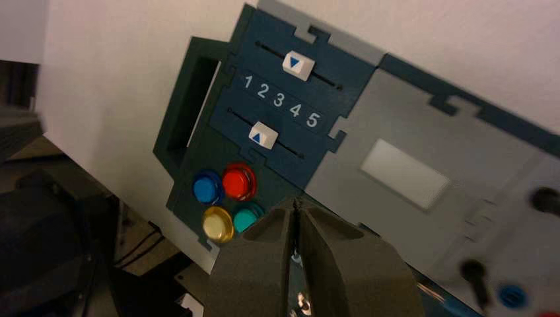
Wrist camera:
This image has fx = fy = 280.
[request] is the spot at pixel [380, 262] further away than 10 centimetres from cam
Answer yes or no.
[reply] No
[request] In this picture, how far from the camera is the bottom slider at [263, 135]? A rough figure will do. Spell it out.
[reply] Twenty centimetres
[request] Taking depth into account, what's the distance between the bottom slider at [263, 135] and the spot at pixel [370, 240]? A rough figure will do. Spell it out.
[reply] Thirteen centimetres
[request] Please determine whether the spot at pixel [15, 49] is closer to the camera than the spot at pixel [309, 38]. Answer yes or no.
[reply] No
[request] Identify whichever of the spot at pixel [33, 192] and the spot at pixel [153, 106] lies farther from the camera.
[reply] The spot at pixel [153, 106]
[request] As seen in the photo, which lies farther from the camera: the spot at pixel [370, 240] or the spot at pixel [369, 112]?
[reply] The spot at pixel [369, 112]
